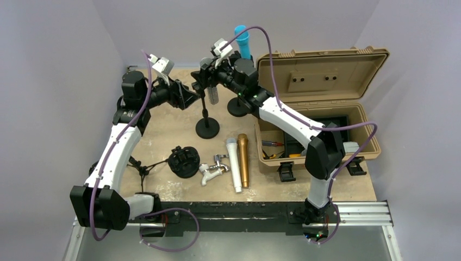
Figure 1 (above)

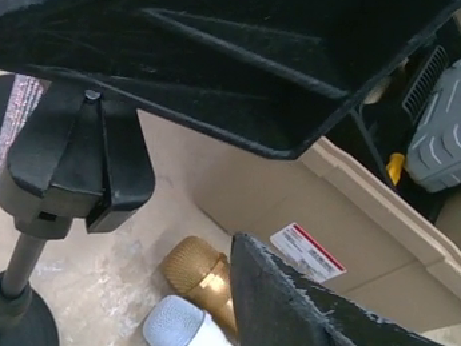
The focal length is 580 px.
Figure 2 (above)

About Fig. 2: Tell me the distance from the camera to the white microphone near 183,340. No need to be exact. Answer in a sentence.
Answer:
The distance between the camera and the white microphone near 183,340 comes out to 42 centimeters.
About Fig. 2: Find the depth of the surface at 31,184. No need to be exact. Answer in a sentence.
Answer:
The surface at 31,184 appears at a camera distance of 13 centimeters.
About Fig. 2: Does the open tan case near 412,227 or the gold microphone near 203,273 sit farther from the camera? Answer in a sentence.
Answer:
Between the open tan case near 412,227 and the gold microphone near 203,273, the one lying at greater depth is the gold microphone.
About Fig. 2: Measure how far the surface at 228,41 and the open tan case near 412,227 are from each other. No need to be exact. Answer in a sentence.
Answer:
Taking depth into account, the surface at 228,41 and the open tan case near 412,227 are 30 centimeters apart.
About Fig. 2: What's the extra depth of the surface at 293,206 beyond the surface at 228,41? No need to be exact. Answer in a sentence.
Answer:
Compared with the surface at 228,41, the surface at 293,206 is farther from the lens by 33 centimeters.
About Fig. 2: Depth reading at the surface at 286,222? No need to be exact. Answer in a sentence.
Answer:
The distance between the lens and the surface at 286,222 is 47 centimeters.
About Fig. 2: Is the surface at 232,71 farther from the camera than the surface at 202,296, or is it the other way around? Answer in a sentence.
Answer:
Depth comparison of the surface at 232,71 and the surface at 202,296: the farther is the surface at 202,296.
